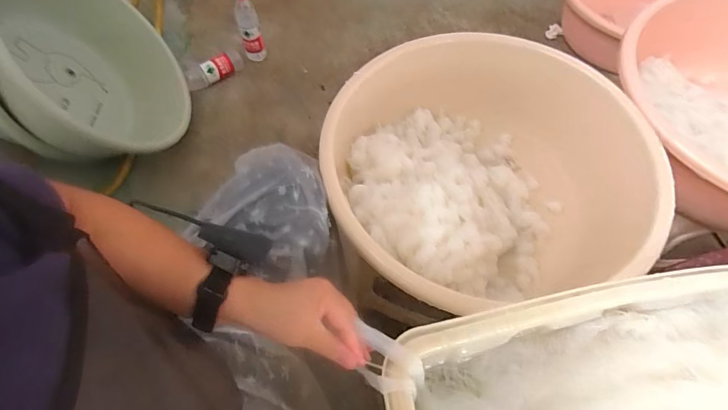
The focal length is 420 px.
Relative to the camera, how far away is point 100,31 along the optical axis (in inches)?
40.33

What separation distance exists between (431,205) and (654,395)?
309 millimetres

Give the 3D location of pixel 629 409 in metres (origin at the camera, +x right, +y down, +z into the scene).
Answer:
(0.281, 0.216, 0.465)

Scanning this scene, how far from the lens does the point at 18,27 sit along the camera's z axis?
95.2cm

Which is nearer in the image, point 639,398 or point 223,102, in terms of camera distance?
point 639,398

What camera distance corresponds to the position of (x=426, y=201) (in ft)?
1.772

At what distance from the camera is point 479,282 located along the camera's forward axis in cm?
58.0

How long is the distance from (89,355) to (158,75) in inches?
41.08

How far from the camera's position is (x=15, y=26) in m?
0.949

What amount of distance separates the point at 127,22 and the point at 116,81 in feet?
0.498

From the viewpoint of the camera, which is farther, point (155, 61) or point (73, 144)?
point (155, 61)

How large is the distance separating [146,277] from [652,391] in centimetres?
53.4

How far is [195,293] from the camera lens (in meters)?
0.403

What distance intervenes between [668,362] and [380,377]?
0.322 m

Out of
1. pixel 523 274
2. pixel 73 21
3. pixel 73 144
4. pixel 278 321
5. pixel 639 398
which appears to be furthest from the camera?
pixel 73 21

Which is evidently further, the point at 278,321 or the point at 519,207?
the point at 519,207

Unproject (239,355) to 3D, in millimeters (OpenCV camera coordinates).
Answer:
(-138, 165, 463)

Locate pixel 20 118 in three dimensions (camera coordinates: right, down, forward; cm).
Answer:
(-64.3, -16.2, 76.4)

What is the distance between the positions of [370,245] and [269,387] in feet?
0.643

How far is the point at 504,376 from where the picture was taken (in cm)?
49.6

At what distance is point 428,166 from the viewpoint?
0.646m

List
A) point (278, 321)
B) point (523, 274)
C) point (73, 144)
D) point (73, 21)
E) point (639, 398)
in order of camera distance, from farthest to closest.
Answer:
point (73, 21), point (73, 144), point (523, 274), point (639, 398), point (278, 321)

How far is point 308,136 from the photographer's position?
3.720 ft
